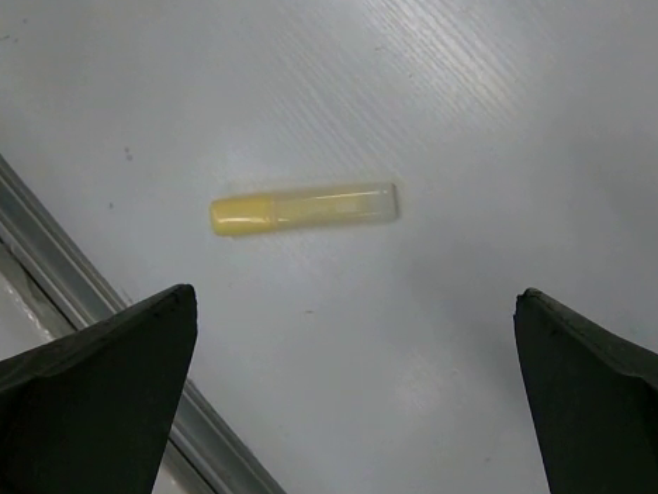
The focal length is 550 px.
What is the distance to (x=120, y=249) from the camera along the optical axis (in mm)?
405

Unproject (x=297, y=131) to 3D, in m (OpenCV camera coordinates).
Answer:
(-0.019, -0.071, 0.341)

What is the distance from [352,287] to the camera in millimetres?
350

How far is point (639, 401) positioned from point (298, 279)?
0.29 meters

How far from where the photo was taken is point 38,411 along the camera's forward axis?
86 mm

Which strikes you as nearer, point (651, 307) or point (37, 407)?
point (37, 407)

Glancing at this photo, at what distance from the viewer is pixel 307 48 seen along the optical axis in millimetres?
328

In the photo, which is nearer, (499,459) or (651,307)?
(651,307)

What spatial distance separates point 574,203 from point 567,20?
9.8cm

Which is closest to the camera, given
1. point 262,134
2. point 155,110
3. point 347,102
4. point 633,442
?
point 633,442

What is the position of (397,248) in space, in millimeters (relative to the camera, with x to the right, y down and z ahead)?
(42, 1, 334)

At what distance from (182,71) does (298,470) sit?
28.1cm

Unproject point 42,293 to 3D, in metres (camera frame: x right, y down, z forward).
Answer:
(-0.222, 0.036, 0.447)

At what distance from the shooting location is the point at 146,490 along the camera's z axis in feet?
0.41

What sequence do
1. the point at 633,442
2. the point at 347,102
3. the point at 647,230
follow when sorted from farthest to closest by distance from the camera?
the point at 347,102, the point at 647,230, the point at 633,442

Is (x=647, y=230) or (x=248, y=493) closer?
(x=647, y=230)

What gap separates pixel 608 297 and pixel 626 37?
14.0 centimetres

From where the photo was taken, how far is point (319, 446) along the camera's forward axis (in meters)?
0.38

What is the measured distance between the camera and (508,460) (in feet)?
1.11

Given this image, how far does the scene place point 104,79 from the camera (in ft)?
1.25

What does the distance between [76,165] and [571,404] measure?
1.264ft

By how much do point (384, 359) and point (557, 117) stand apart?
17.9 centimetres

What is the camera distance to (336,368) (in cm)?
36.6
